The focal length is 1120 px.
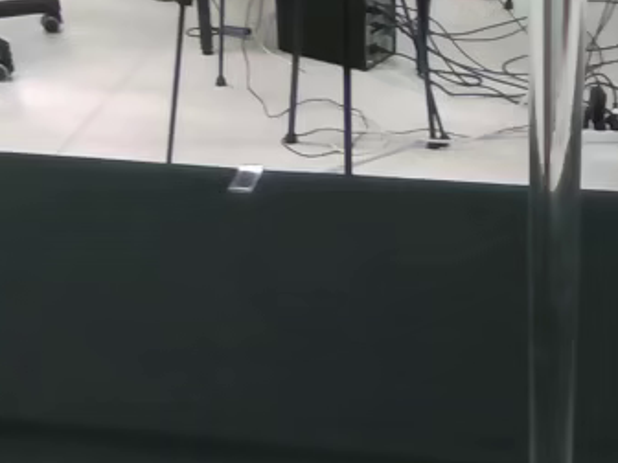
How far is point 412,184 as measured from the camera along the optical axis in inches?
34.60

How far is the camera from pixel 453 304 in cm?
72.6

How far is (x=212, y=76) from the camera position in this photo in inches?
121.57

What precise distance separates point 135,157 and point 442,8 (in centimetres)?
133.2

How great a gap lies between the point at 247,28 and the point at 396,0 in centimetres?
46.6

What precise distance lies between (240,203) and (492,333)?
249 millimetres

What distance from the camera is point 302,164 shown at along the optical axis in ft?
8.59

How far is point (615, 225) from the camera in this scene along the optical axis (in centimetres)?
81.1

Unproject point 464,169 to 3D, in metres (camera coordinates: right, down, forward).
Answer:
(0.363, -0.145, 2.608)

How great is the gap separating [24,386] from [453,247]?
304mm

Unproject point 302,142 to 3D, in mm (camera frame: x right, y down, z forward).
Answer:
(-15, -216, 2722)

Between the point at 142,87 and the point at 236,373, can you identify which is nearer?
the point at 236,373

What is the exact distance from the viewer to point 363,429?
620 millimetres

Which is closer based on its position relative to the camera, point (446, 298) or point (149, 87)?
point (446, 298)

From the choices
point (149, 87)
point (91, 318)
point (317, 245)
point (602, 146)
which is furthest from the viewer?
point (149, 87)

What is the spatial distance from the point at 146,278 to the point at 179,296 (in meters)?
0.04

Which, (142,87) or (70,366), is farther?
(142,87)

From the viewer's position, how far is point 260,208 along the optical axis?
84.9 cm

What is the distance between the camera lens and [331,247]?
0.80m

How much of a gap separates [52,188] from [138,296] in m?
0.18

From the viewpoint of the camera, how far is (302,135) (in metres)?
2.75

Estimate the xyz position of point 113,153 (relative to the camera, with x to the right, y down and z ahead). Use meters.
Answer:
(-0.458, -0.184, 2.698)

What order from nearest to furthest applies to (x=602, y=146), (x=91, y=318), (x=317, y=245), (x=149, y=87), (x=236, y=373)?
(x=236, y=373) → (x=91, y=318) → (x=317, y=245) → (x=602, y=146) → (x=149, y=87)
